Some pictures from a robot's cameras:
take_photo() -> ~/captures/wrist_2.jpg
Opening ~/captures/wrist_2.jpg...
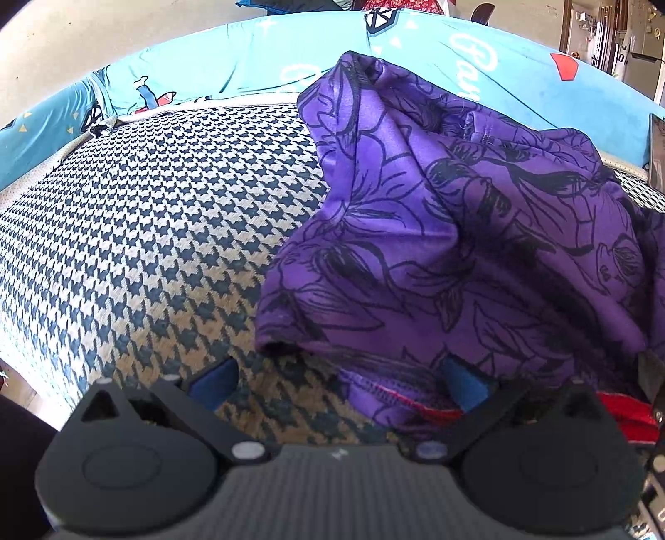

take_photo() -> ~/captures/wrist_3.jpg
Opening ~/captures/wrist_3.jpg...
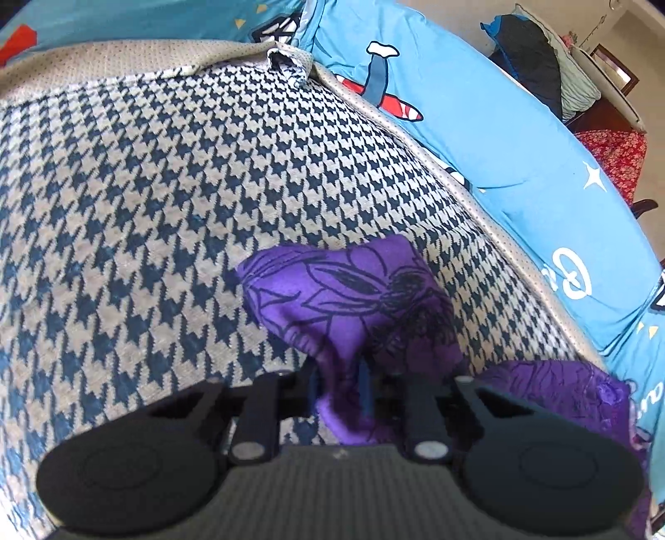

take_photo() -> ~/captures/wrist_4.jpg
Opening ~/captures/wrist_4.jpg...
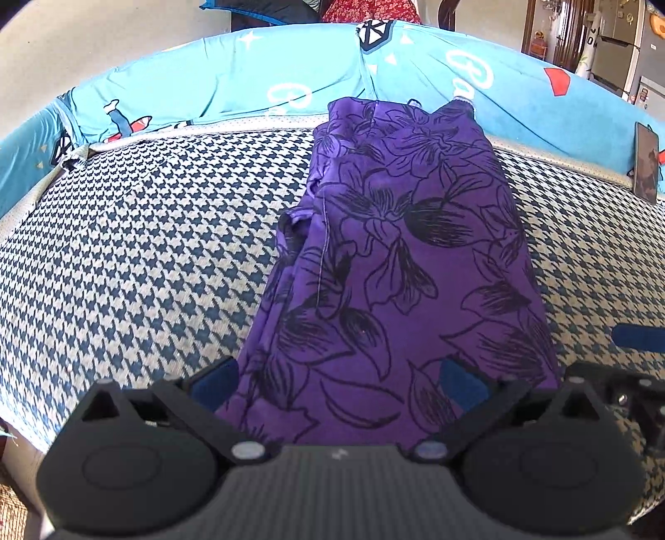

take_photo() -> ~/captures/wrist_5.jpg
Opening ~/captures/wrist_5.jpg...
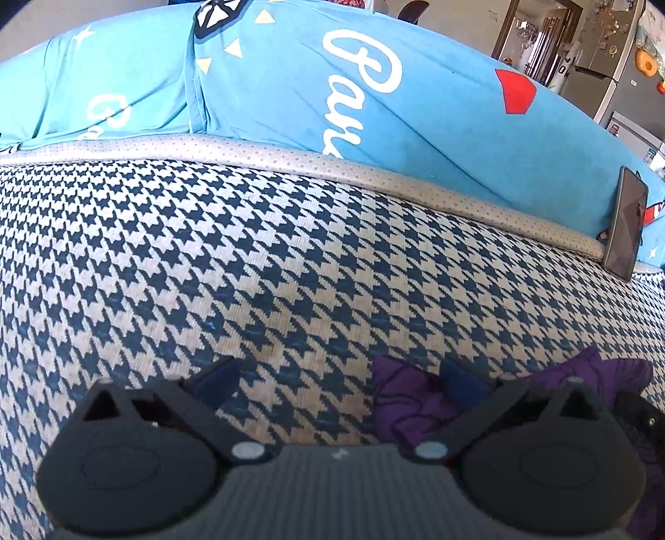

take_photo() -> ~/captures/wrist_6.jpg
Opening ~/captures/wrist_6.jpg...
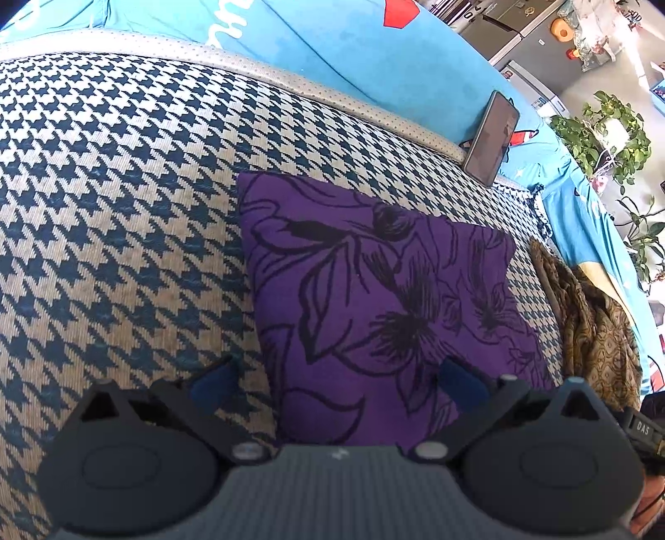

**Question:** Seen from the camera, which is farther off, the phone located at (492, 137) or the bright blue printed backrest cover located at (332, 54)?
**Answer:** the phone

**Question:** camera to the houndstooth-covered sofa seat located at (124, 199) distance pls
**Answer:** roughly 14.0 cm

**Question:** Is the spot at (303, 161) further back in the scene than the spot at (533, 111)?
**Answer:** nope

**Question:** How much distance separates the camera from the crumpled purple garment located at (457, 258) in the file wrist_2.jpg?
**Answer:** roughly 18.5 cm

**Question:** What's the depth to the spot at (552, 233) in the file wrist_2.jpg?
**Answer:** roughly 17.2 cm

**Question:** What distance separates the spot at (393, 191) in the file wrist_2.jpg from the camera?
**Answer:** roughly 17.9 cm

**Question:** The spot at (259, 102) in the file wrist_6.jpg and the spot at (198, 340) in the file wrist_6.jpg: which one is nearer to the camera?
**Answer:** the spot at (198, 340) in the file wrist_6.jpg

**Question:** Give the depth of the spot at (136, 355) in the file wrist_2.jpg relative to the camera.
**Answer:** roughly 16.4 cm

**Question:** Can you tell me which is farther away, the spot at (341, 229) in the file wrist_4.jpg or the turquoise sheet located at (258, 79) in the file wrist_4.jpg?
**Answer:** the turquoise sheet located at (258, 79) in the file wrist_4.jpg

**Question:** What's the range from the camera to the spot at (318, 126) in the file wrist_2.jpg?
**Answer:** roughly 18.7 cm

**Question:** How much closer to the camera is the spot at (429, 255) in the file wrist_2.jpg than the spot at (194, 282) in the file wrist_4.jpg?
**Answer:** 8.3 cm

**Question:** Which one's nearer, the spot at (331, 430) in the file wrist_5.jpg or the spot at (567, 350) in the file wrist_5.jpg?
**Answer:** the spot at (331, 430) in the file wrist_5.jpg

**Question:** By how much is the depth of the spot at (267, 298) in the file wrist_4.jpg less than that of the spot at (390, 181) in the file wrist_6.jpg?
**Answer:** 4.5 cm

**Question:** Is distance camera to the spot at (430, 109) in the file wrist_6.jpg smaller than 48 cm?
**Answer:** yep

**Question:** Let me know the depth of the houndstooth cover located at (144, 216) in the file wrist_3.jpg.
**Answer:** roughly 16.8 cm

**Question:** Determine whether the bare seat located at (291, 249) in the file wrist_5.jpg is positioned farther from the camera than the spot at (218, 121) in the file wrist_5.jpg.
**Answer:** nope

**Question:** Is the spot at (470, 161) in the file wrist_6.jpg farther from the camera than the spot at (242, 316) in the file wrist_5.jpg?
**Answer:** yep

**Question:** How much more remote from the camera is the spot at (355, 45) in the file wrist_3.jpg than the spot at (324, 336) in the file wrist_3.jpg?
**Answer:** roughly 21.5 cm

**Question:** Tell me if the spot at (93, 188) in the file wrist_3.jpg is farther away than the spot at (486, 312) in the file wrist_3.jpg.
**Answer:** nope

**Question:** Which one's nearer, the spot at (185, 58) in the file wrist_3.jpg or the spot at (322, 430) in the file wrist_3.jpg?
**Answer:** the spot at (322, 430) in the file wrist_3.jpg

